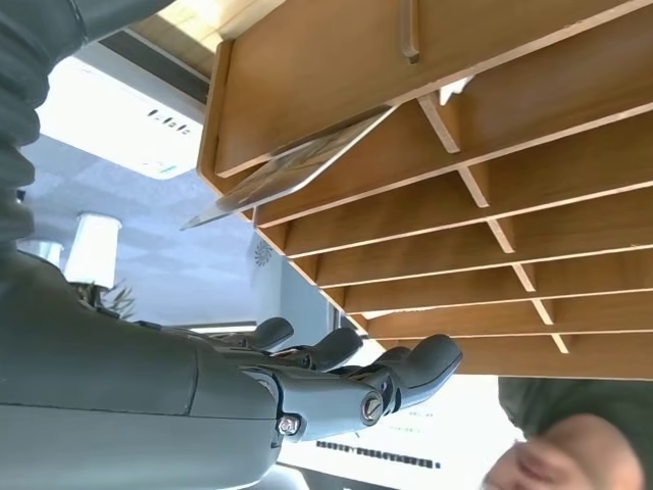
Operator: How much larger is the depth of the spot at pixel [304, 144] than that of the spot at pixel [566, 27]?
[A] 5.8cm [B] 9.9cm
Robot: A
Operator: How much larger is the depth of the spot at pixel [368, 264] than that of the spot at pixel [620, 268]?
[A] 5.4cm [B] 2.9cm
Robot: A
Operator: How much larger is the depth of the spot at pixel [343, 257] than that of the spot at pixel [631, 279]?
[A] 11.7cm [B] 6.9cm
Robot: B
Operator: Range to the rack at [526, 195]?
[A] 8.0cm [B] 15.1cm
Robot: B
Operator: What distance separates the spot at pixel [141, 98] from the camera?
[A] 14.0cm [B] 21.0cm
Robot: B
